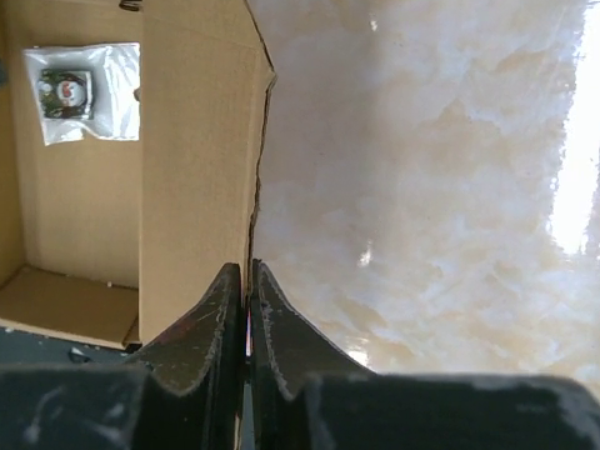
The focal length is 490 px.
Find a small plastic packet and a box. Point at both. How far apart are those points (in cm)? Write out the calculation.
Small plastic packet: at (85, 88), depth ≈ 26.0 cm
Box: at (99, 239), depth ≈ 30.2 cm
Gap in the image plane ≈ 8.4 cm
Depth gap = 30.2 - 26.0 = 4.2 cm
Total distance = √(gap in the image plane² + depth gap²) = √(8.4² + 4.2²) = 9.4 cm
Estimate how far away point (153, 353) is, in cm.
8.1
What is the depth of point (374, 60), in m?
0.223
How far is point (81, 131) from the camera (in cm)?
27.4
